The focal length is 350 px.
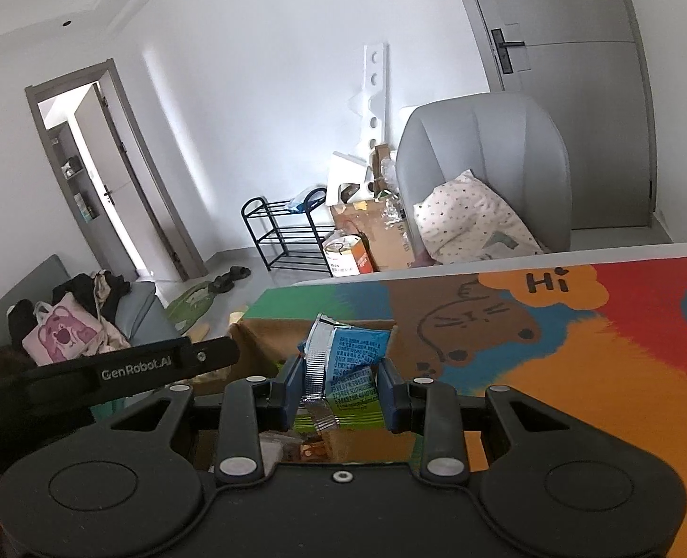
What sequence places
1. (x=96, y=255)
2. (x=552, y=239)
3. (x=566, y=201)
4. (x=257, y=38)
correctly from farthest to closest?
(x=96, y=255), (x=257, y=38), (x=552, y=239), (x=566, y=201)

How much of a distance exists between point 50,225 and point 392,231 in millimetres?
2143

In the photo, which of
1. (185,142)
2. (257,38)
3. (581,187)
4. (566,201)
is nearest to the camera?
(566,201)

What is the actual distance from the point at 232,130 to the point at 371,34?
1.136 m

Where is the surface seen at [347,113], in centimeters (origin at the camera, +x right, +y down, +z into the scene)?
(2.0, -91.5, 181.4)

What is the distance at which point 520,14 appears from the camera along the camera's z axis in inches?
45.53

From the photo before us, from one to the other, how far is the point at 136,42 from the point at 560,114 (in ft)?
9.715

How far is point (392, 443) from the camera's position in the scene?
0.673ft

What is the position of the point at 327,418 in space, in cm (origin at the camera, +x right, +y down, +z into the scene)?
(-0.6, 5.6, 13.5)

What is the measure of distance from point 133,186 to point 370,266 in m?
2.116

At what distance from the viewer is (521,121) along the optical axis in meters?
0.770

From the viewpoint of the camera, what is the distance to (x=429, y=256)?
2.960 ft

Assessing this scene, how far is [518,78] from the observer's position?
53.36 inches

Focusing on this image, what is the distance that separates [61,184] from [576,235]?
319.1 centimetres

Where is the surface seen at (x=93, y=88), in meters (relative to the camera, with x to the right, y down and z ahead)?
(-2.052, -1.570, 2.053)

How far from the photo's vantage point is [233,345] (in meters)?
0.189

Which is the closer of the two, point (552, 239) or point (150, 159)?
point (552, 239)

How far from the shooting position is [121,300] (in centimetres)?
146.6

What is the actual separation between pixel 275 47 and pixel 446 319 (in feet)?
6.553

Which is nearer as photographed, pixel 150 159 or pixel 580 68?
pixel 580 68

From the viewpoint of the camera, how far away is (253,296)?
221.6 centimetres

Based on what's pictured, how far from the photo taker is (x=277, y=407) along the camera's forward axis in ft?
0.310

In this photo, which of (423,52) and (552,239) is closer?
(552,239)
